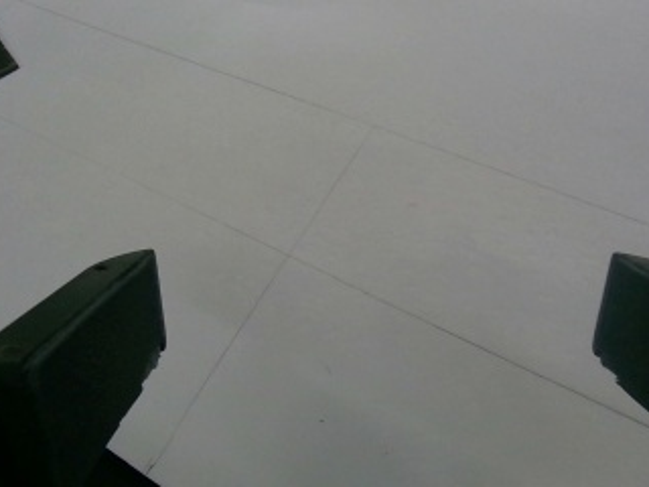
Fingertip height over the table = 8.9 centimeters
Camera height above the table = 19.2 centimeters
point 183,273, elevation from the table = 0.0 centimeters
